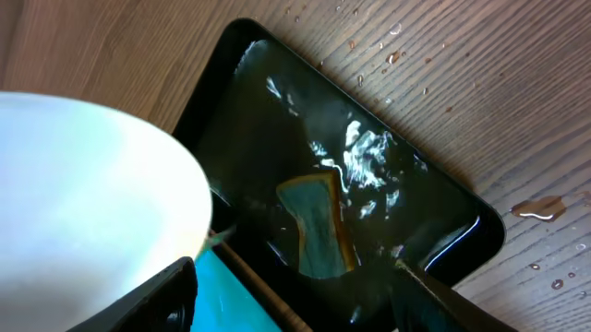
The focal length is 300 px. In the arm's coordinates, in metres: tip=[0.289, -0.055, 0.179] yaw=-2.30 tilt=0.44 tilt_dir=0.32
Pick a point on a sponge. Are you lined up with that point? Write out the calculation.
Sponge: at (318, 226)
Spot straight below the gripper: (373, 163)
Gap right in the image ≈ -0.050 m
Gap up in the image ≈ -0.067 m
Image right, in the arm's axes = (cos(yaw), sin(yaw)) = (cos(-2.30), sin(-2.30)) = (-0.666, -0.746)
Image up, in the arm's axes = (-sin(yaw), cos(yaw)) = (0.746, -0.666)
Move = gap right × image right + gap up × image up = -0.050 × (-0.666, -0.746) + (-0.067) × (0.746, -0.666) = (-0.017, 0.082) m
Target = tip + move = (0.289, -0.055) + (-0.017, 0.082) = (0.272, 0.027) m
Distance to move = √((-0.017)² + 0.082²) = 0.084 m
Lined up (within 0.02 m)? 0.084 ≥ 0.02, so no
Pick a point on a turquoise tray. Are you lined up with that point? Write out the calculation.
Turquoise tray: at (231, 295)
Spot straight below the gripper: (373, 163)
Gap right in the image ≈ -0.158 m
Gap up in the image ≈ -0.177 m
Image right, in the arm's axes = (cos(yaw), sin(yaw)) = (cos(-2.30), sin(-2.30)) = (-0.666, -0.746)
Image up, in the arm's axes = (-sin(yaw), cos(yaw)) = (0.746, -0.666)
Move = gap right × image right + gap up × image up = -0.158 × (-0.666, -0.746) + (-0.177) × (0.746, -0.666) = (-0.027, 0.236) m
Target = tip + move = (0.289, -0.055) + (-0.027, 0.236) = (0.262, 0.181) m
Distance to move = √((-0.027)² + 0.236²) = 0.238 m
Lined up (within 0.02 m)? 0.238 ≥ 0.02, so no
